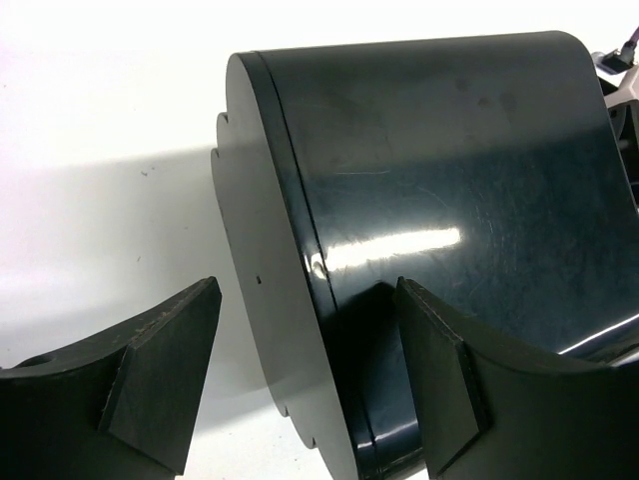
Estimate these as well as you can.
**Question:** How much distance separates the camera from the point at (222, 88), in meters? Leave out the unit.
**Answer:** 0.33

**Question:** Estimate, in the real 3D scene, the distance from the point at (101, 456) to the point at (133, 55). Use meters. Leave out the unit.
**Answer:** 0.32

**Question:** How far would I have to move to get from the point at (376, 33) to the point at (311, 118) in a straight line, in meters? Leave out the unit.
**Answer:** 0.29

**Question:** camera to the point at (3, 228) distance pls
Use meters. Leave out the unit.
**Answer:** 0.27

